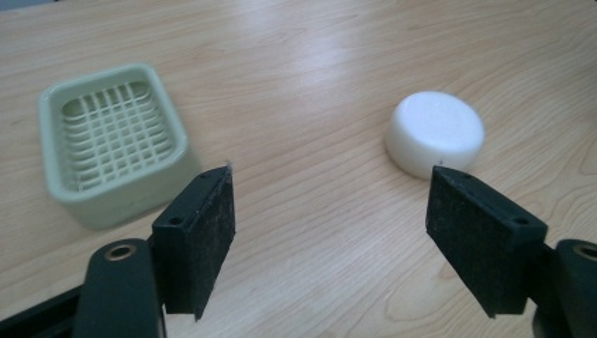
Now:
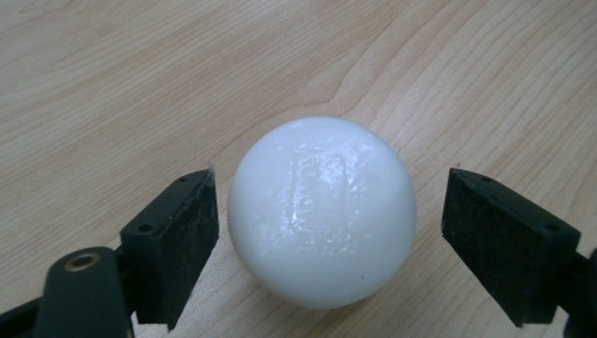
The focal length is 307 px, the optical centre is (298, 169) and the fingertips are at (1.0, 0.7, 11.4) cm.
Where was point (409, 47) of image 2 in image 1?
[469, 88]
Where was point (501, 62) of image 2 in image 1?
[522, 102]
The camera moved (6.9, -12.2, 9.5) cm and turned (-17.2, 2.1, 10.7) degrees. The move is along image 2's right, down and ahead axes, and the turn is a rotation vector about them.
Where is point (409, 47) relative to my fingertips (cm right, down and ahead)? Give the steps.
Same point in image 1: (469, 88)
Lens distortion: small
With the camera's turn undone = (469, 88) rotated by (17.2, -2.1, -10.7) degrees = (450, -55)
Shift in y = -55 - 47 = -102 px
Pixels from centre = -55 - 169 = -224 px
Depth = (focal length · move down - pixels from centre · move ahead) / shift = (307 · (-12.2) - (-224) · 9.5) / (-102) = (-3745.4 - (-2128)) / (-102) = -1617.4 / (-102) = 15.9 cm
Right of the camera = (x - centre x) · depth / focal length = (409 - 298) · 15.9 / 307 = 5.7 cm
Down from the camera = (y - centre y) · depth / focal length = (47 - 169) · 15.9 / 307 = -6.3 cm
Offset = (right, down, depth) - fingertips = (5.7, -6.3, 15.9) - (1.0, 0.7, 11.4) = (4.7, -7.0, 4.5) cm
Is that point where the fingertips would close? no
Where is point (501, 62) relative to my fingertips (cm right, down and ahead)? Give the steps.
Same point in image 1: (522, 102)
Lens distortion: small
With the camera's turn undone = (522, 102) rotated by (17.2, -2.1, -10.7) degrees = (509, -48)
Shift in y = -48 - 62 = -110 px
Pixels from centre = -48 - 169 = -217 px
Depth = (focal length · move down - pixels from centre · move ahead) / shift = (307 · (-12.2) - (-217) · 9.5) / (-110) = (-3745.4 - (-2061.5)) / (-110) = -1683.9 / (-110) = 15.3 cm
Right of the camera = (x - centre x) · depth / focal length = (501 - 298) · 15.3 / 307 = 10.1 cm
Down from the camera = (y - centre y) · depth / focal length = (62 - 169) · 15.3 / 307 = -5.3 cm
Offset = (right, down, depth) - fingertips = (10.1, -5.3, 15.3) - (1.0, 0.7, 11.4) = (9.1, -6.0, 3.9) cm
Is that point where the fingertips would close? no
